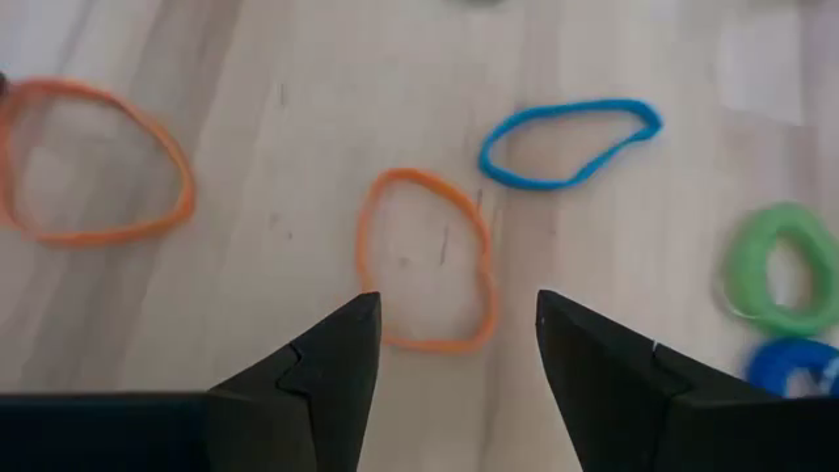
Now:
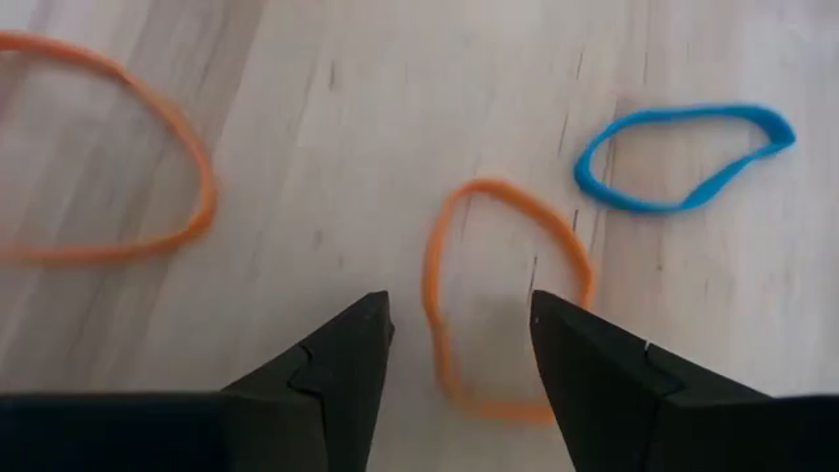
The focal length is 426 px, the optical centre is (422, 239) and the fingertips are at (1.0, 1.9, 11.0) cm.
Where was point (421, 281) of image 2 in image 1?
[354, 250]
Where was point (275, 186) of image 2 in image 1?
[240, 183]
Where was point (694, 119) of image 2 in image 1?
[579, 113]
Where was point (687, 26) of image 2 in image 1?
[573, 40]
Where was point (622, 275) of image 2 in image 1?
[519, 239]
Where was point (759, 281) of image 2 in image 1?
[635, 238]
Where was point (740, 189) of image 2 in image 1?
[619, 167]
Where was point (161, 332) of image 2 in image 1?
[153, 302]
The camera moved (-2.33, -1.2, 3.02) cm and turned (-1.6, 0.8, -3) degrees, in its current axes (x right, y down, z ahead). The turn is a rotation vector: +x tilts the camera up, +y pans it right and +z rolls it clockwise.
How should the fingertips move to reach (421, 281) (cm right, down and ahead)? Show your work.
Same point in image 1: (354, 250)
Lens distortion: small
With the camera's turn undone = (354, 250) rotated by (1.6, -0.8, 3) degrees = (348, 234)
Shift in x = 348 - 421 = -73 px
Pixels from centre = 348 - 422 = -74 px
Depth = (focal length × move right - pixels from centre × move ahead) / shift = (426 × (-2.33) - (-74) × 3.02) / (-73) = (-992.58 - (-223.48)) / (-73) = -769.1 / (-73) = 10.5 cm
Right of the camera = (x - centre x) × depth / focal length = (421 - 422) × 10.5 / 426 = 0.0 cm
Down from the camera = (y - centre y) × depth / focal length = (281 - 239) × 10.5 / 426 = 1.0 cm
Offset = (right, down, depth) - fingertips = (0.0, 1.0, 10.5) - (1.0, 1.9, 11.0) = (-1.0, -0.9, -0.5) cm
Would closing now pinch that exact spot? yes
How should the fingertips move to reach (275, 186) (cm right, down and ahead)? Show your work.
Same point in image 1: (240, 183)
Lens distortion: small
With the camera's turn undone = (240, 183) rotated by (1.6, -0.8, 3) degrees = (236, 161)
Shift in x = 236 - 275 = -39 px
Pixels from centre = 236 - 422 = -186 px
Depth = (focal length × move right - pixels from centre × move ahead) / shift = (426 × (-2.33) - (-186) × 3.02) / (-39) = (-992.58 - (-561.72)) / (-39) = -430.86 / (-39) = 11.0 cm
Right of the camera = (x - centre x) × depth / focal length = (275 - 422) × 11.0 / 426 = -3.8 cm
Down from the camera = (y - centre y) × depth / focal length = (186 - 239) × 11.0 / 426 = -1.4 cm
Offset = (right, down, depth) - fingertips = (-3.8, -1.4, 11.0) - (1.0, 1.9, 11.0) = (-4.8, -3.3, 0.0) cm
Would closing now pinch that exact spot? no
